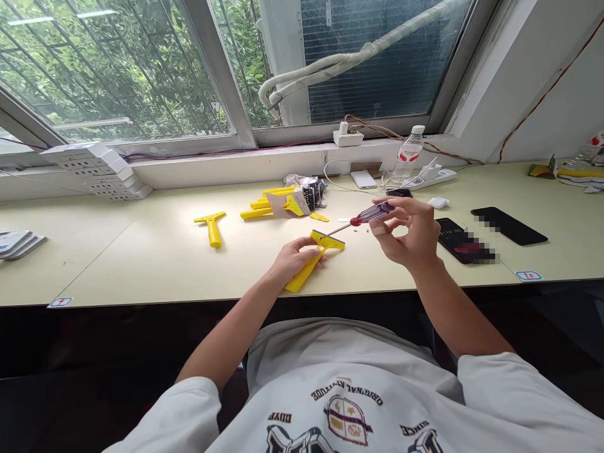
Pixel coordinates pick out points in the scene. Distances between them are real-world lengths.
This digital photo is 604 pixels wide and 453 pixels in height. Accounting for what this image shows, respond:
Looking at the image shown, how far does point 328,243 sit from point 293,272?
0.13 meters

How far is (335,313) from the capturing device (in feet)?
1.78

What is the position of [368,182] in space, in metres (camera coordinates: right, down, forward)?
(0.237, -0.207, 0.709)

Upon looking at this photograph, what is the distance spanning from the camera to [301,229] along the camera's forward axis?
0.57m

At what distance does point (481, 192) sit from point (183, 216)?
3.167ft

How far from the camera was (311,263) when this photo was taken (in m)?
0.43

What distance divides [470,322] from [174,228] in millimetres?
753

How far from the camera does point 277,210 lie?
60.8cm

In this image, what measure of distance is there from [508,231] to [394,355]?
0.47 meters

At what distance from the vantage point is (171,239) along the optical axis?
0.60 metres

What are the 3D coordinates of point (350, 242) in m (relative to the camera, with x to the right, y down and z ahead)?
(0.123, 0.055, 0.508)

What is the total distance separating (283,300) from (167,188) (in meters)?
0.77

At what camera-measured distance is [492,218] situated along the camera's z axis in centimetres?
52.3

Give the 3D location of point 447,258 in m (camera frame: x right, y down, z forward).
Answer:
(0.321, 0.095, 0.434)

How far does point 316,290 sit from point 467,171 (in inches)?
31.42

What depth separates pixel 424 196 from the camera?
2.069 ft

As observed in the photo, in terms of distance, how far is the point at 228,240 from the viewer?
22.56 inches

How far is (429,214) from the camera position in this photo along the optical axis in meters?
0.23
